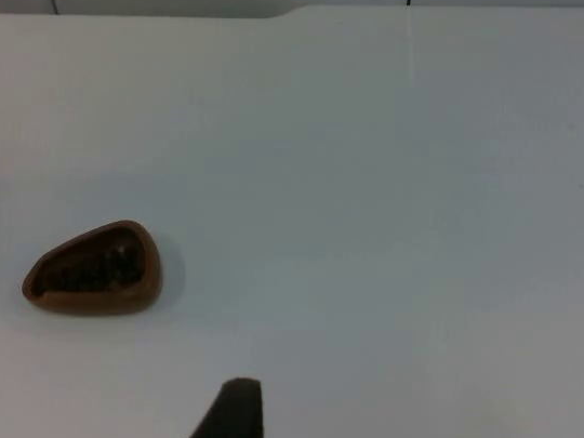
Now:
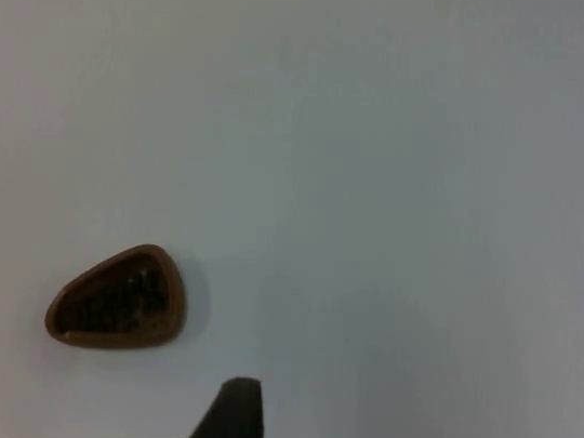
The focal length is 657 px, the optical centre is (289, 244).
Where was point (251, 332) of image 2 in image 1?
[224, 304]
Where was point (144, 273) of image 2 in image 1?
[121, 250]
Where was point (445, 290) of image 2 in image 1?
[408, 269]
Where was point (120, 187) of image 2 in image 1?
[103, 184]
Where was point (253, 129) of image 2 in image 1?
[231, 140]
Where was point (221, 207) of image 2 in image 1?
[198, 201]
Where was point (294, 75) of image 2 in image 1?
[269, 100]
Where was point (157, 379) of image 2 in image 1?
[129, 344]
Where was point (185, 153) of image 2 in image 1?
[166, 158]
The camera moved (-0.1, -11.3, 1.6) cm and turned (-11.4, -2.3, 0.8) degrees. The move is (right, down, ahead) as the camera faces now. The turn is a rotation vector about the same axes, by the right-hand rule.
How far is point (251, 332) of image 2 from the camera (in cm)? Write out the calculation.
In image 1: (224, 304)
Lens distortion: small
With the camera's turn undone = (224, 304) rotated by (11.4, 2.3, -0.8) degrees = (250, 174)
Shift in y = 174 − 332 = -158 px
Pixels from centre = 174 − 244 = -70 px
Depth = (focal length × move down − pixels from centre × move ahead) ÷ shift = (657 × (-11.3) − (-70) × 1.6) ÷ (-158) = (-7424.1 − (-112)) ÷ (-158) = -7312.1 ÷ (-158) = 46.3 cm
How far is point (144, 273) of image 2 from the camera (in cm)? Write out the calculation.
In image 1: (121, 250)
Lens distortion: small
With the camera's turn undone = (121, 250) rotated by (11.4, 2.3, -0.8) degrees = (145, 121)
Shift in y = 121 − 273 = -152 px
Pixels from centre = 121 − 244 = -123 px
Depth = (focal length × move down − pixels from centre × move ahead) ÷ shift = (657 × (-11.3) − (-123) × 1.6) ÷ (-152) = (-7424.1 − (-196.8)) ÷ (-152) = -7227.3 ÷ (-152) = 47.5 cm
